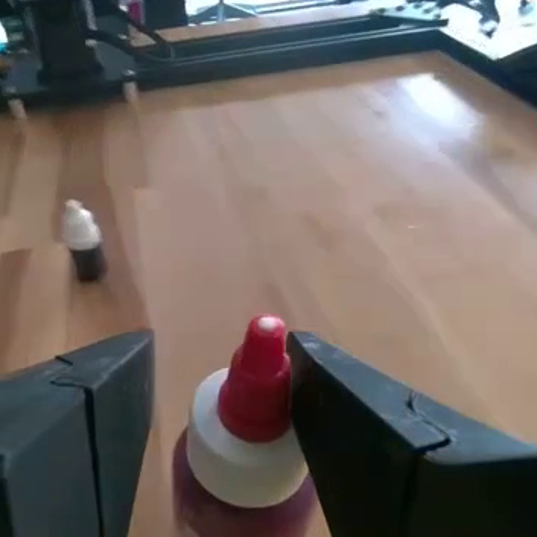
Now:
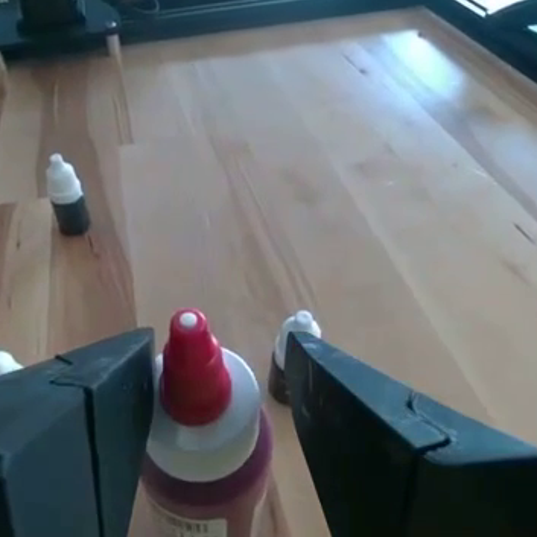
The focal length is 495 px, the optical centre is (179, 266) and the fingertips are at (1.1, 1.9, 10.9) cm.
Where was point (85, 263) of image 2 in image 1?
[102, 310]
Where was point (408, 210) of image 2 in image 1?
[433, 255]
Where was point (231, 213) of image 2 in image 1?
[250, 259]
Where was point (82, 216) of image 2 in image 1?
[99, 262]
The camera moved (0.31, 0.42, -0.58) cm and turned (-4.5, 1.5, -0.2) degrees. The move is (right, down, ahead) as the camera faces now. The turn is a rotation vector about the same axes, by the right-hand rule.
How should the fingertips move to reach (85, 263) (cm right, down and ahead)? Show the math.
Same point in image 1: (102, 310)
Lens distortion: small
Without the rotation = (102, 310) rotated by (4.5, -1.5, 0.2) degrees = (89, 271)
Disparity in y = 271 − 263 = 8 px, too small to triangulate
Depth ≈ 27.4 cm
Right of the camera = (x − centre x) × depth / focal length = (85 − 179) × 27.4 / 495 = -5.2 cm
Down from the camera = (y − centre y) × depth / focal length = (263 − 266) × 27.4 / 495 = -0.2 cm
Offset = (right, down, depth) − fingertips = (-5.2, -0.2, 27.4) − (1.1, 1.9, 10.9) = (-6.3, -2.1, 16.5) cm
Between the fingers? no
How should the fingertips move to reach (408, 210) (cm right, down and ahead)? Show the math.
Same point in image 1: (433, 255)
Lens distortion: small
Without the rotation = (433, 255) rotated by (4.5, -1.5, 0.2) degrees = (418, 217)
Disparity in x = 418 − 408 = 10 px
Pixels from centre = 418 − 179 = 239 px
Depth = (focal length × move right − pixels from centre × move ahead) / disparity = (495 × 0.31 − 239 × (-0.58)) / 10 = (153.45 − (-138.62)) / 10 = 292.07 / 10 = 29.2 cm
Right of the camera = (x − centre x) × depth / focal length = (408 − 179) × 29.2 / 495 = 13.5 cm
Down from the camera = (y − centre y) × depth / focal length = (210 − 266) × 29.2 / 495 = -3.3 cm
Offset = (right, down, depth) − fingertips = (13.5, -3.3, 29.2) − (1.1, 1.9, 10.9) = (12.4, -5.2, 18.3) cm
Between the fingers? no
